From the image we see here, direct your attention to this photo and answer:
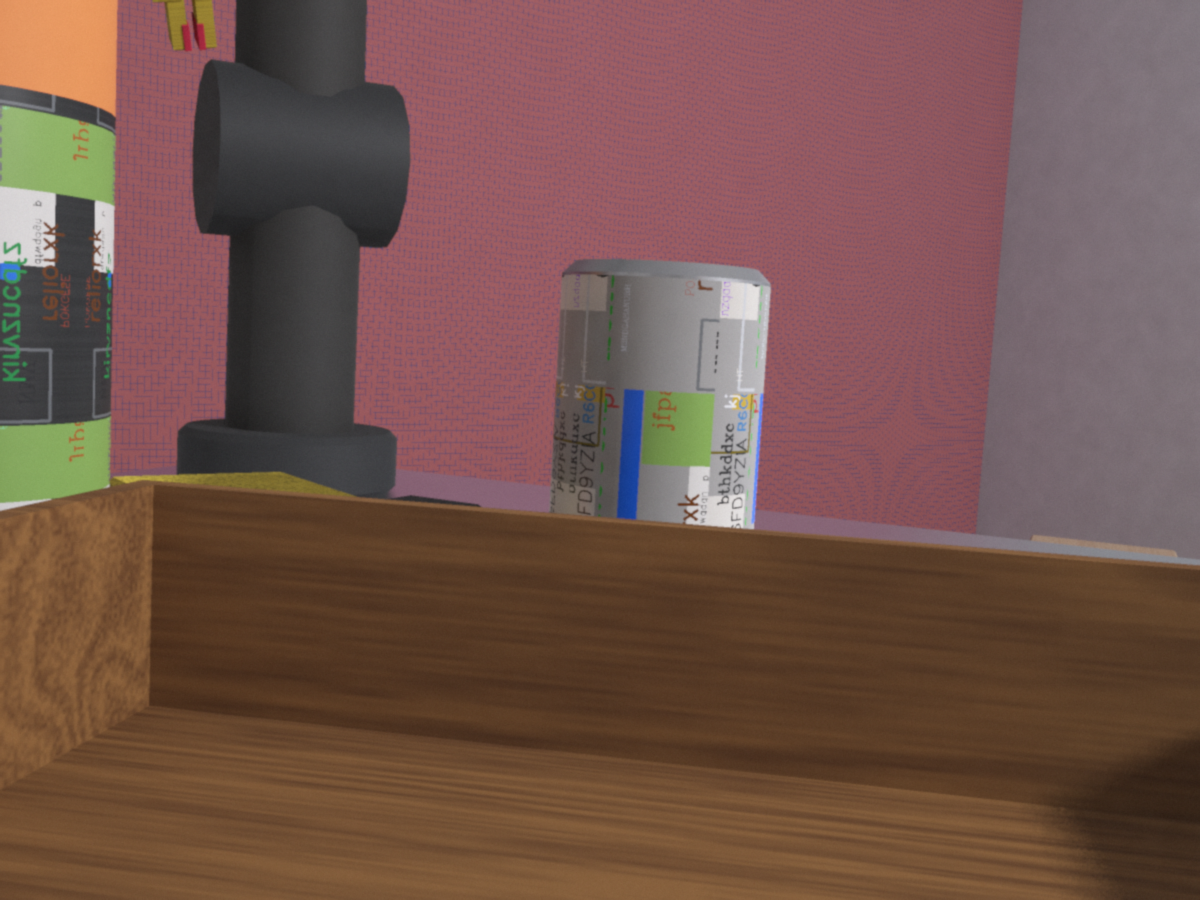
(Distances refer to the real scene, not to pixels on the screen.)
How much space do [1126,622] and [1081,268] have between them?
3.897 m

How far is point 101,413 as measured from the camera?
0.356 meters

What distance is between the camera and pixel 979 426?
163.37 inches

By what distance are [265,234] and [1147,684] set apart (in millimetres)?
516

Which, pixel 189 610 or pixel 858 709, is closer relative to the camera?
pixel 858 709

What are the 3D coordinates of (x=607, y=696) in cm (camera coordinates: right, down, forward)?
(0.2, 5.7, 28.1)

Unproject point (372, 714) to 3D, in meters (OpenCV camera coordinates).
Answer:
(-0.054, 0.063, 0.290)

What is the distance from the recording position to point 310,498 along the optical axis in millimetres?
288

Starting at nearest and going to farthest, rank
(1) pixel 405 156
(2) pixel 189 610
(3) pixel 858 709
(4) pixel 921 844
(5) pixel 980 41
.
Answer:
(4) pixel 921 844
(3) pixel 858 709
(2) pixel 189 610
(1) pixel 405 156
(5) pixel 980 41

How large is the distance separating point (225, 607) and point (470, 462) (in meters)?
2.840

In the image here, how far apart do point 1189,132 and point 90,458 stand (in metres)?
3.804

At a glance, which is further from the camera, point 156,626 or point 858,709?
point 156,626

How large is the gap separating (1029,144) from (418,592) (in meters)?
4.127

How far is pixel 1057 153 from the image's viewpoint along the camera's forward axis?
12.848 feet

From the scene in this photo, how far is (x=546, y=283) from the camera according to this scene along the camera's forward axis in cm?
318.2

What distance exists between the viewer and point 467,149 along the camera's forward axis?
9.905 feet

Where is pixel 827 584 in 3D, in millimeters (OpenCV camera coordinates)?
(50, 30, 270)

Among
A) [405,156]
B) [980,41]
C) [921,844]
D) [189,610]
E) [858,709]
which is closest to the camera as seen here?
[921,844]

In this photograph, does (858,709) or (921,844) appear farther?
(858,709)

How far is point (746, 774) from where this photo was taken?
27.6cm

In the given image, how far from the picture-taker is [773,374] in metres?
3.633

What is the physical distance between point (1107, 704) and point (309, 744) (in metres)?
0.177

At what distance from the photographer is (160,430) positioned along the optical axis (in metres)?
2.701
